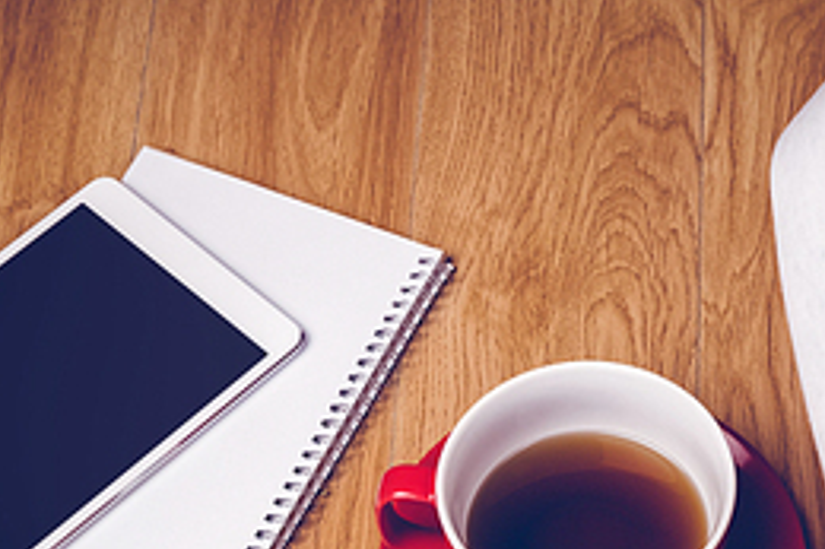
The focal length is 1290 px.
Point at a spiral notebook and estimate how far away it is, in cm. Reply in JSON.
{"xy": [274, 429], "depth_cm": 53.4}
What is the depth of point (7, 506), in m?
0.521
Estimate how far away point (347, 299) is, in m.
0.555
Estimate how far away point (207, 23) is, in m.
0.629
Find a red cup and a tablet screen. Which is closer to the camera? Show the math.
Red cup: at (528, 423), depth ≈ 44.9 cm
Tablet screen: at (26, 398), depth ≈ 54.3 cm
Depths: 44.9 < 54.3
Answer: red cup
